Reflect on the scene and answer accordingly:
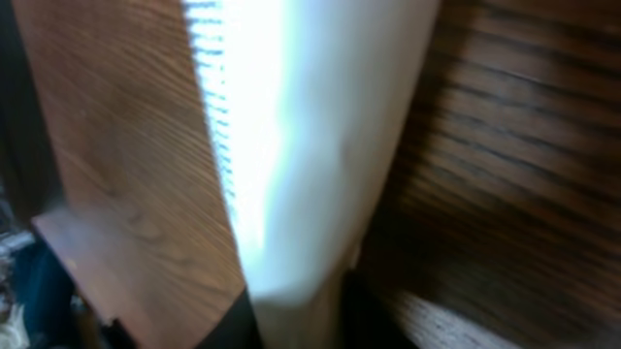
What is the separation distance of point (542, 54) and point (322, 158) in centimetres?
4.9

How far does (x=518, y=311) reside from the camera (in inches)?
3.08

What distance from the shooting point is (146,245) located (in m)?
0.223

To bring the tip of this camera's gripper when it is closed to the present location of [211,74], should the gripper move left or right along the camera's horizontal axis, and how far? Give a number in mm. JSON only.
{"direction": "left", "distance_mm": 37}

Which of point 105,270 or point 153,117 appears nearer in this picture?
point 153,117

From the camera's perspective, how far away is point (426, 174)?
82 millimetres

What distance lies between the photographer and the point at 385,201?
93mm

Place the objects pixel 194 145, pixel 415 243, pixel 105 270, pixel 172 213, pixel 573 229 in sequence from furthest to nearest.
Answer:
pixel 105 270 → pixel 172 213 → pixel 194 145 → pixel 415 243 → pixel 573 229

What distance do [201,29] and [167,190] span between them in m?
0.095

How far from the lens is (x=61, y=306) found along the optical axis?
1575mm

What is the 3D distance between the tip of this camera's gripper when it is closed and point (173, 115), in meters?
0.105

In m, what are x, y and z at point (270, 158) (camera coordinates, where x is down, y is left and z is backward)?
(-0.004, 0.009, -0.079)

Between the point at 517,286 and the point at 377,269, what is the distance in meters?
0.038

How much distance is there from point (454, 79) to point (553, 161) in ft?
0.088

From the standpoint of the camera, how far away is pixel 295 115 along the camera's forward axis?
7.3 centimetres

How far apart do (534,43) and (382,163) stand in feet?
0.129

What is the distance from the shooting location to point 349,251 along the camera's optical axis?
87 millimetres

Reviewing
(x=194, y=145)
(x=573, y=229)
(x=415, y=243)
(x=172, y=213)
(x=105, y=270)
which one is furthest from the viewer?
(x=105, y=270)

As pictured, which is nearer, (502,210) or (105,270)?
(502,210)

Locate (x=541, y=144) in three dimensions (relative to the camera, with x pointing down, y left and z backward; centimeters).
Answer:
(-0.6, -4.9, -6.5)

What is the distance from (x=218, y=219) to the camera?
0.151m

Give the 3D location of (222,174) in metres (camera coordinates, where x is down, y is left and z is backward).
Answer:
(0.000, 0.037, -0.138)

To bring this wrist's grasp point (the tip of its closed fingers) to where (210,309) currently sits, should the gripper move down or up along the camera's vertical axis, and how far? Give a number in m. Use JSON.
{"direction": "down", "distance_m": 0.047}

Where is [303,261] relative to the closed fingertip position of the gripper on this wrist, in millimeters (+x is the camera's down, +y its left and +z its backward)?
(-13, 1, 17)

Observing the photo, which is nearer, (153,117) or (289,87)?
(289,87)

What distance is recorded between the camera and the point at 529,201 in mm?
70
